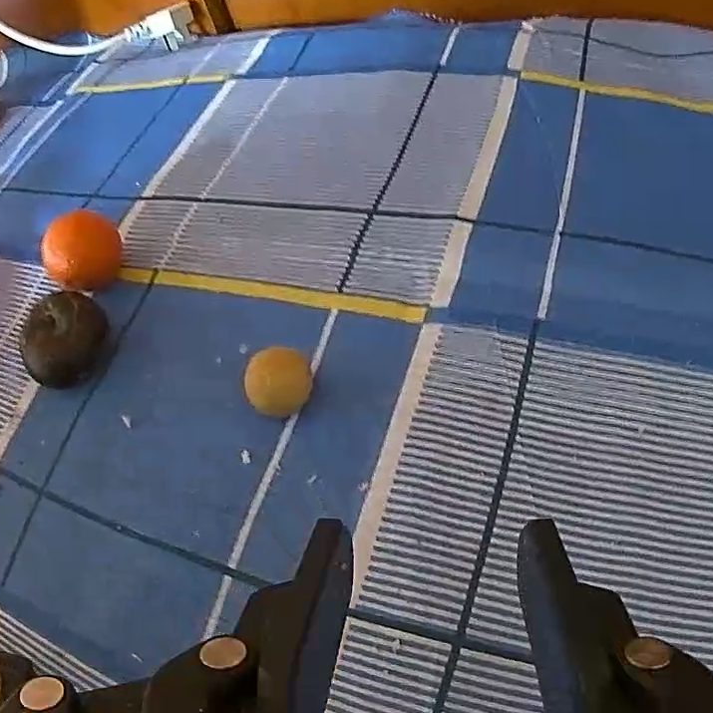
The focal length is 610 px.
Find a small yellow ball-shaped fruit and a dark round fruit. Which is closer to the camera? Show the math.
Small yellow ball-shaped fruit: pixel (277, 380), depth ≈ 20.4 cm
Dark round fruit: pixel (67, 326), depth ≈ 22.5 cm
Comparison: 20.4 < 22.5
Closer: small yellow ball-shaped fruit
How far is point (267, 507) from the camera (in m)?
0.20
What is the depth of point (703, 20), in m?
0.31
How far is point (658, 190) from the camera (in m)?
0.24
